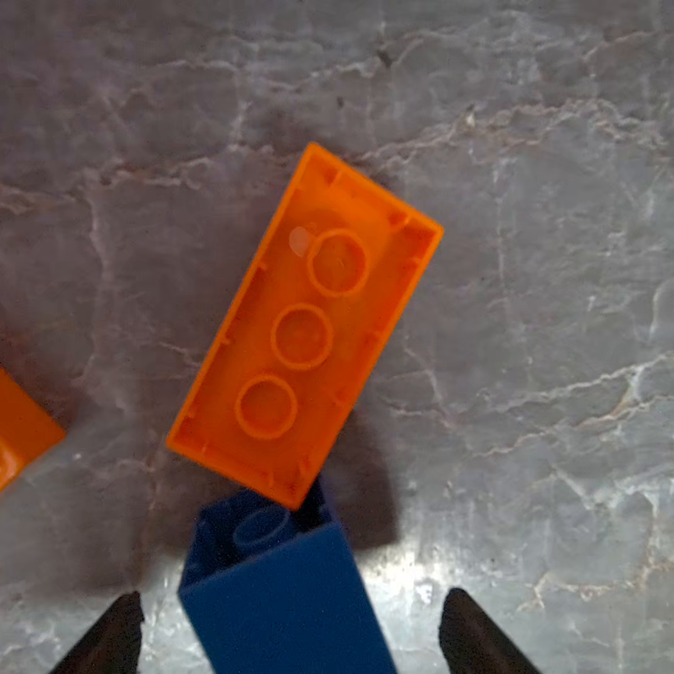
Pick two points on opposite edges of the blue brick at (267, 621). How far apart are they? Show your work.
Physical span ≈ 3.2 cm
Endpoints: (202, 648), (363, 582)
Span in pixels = √((363 − 202)² + (648 − 582)²) = 174 px
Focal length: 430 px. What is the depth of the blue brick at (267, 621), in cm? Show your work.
Depth = focal length × physical span ÷ span in pixels = 430 × 3.2 ÷ 174 = 7.9 cm
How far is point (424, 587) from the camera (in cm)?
11.5
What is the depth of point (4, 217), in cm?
9.2
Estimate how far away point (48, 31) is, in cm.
8.8
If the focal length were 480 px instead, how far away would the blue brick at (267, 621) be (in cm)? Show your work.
Depth = focal length × physical span ÷ span in pixels = 480 × 3.2 ÷ 174 = 8.8 cm
